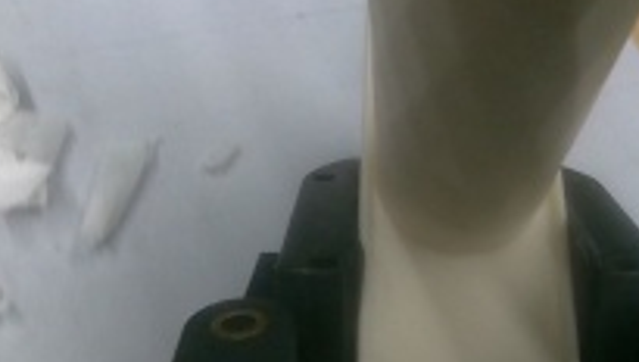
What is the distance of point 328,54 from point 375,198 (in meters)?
0.14

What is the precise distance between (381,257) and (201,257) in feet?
0.30

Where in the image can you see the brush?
[481, 138]

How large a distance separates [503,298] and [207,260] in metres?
0.10

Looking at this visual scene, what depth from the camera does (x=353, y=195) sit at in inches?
3.88

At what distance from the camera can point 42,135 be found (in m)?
0.18

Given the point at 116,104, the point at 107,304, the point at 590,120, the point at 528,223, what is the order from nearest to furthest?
the point at 528,223, the point at 107,304, the point at 116,104, the point at 590,120

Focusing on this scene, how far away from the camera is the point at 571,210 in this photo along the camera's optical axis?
92 millimetres

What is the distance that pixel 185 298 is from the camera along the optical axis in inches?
6.60

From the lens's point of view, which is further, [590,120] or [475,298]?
[590,120]

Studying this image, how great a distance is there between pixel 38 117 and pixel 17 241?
3.5 centimetres

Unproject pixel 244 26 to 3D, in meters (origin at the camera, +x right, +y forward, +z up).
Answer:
(-0.023, 0.220, 0.049)

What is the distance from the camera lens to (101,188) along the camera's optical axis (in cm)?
17.6

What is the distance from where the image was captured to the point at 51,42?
19.4 centimetres

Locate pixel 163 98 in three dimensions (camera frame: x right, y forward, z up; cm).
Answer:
(-4.3, 19.6, 2.3)

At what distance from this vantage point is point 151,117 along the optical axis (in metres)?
0.19

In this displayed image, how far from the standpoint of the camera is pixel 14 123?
0.18m

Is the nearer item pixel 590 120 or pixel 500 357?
pixel 500 357
